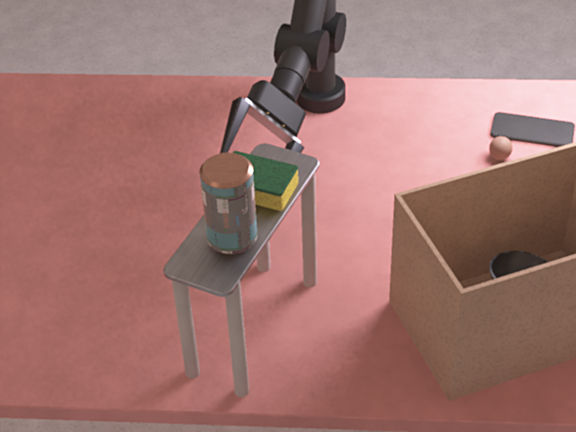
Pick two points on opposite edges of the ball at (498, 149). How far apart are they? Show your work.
Real size ≈ 3.9 cm
Edges: (492, 156), (509, 139)
Size in pixels = √((509 − 492)² + (156 − 139)²) = 24 px
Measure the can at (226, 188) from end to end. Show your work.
Real size ≈ 13.2 cm
Edges: (224, 153), (232, 253)
Size in pixels = √((232 − 224)² + (253 − 153)²) = 100 px
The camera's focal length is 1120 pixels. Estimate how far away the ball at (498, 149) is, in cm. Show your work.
Depth = focal length × real size / size in pixels = 1120 × 3.9 / 24 = 182.0 cm
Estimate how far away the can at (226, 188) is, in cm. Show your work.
Depth = focal length × real size / size in pixels = 1120 × 13.2 / 100 = 147.8 cm
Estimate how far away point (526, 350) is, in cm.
153.4
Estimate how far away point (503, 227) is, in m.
1.656
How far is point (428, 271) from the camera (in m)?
1.484
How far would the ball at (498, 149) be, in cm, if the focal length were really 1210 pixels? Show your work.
Depth = focal length × real size / size in pixels = 1210 × 3.9 / 24 = 196.6 cm
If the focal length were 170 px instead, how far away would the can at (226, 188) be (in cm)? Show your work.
Depth = focal length × real size / size in pixels = 170 × 13.2 / 100 = 22.4 cm
